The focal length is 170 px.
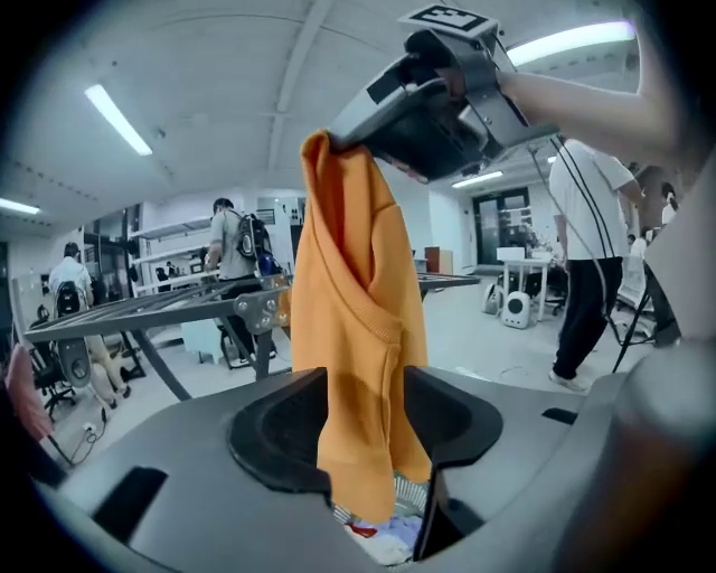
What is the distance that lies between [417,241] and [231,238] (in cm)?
399.9

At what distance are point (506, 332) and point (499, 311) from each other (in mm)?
486

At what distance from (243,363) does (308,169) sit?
202.2 cm

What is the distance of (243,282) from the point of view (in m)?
0.53

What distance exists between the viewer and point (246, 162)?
7.249 feet

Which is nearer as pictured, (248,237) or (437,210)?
(248,237)

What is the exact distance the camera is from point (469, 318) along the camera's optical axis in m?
2.05

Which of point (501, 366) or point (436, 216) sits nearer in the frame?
point (501, 366)

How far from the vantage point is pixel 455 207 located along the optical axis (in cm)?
425.9

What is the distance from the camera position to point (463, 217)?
4.50 metres

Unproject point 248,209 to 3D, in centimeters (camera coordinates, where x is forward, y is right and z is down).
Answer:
(257.6, -204.9, -138.8)

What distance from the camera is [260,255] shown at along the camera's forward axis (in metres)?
1.34

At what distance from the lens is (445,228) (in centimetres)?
407.9

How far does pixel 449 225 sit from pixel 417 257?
1341 millimetres

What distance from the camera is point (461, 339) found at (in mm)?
1578

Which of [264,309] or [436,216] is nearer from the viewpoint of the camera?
[264,309]

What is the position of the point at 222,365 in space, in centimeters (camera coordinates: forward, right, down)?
(142.4, -151.7, 85.9)
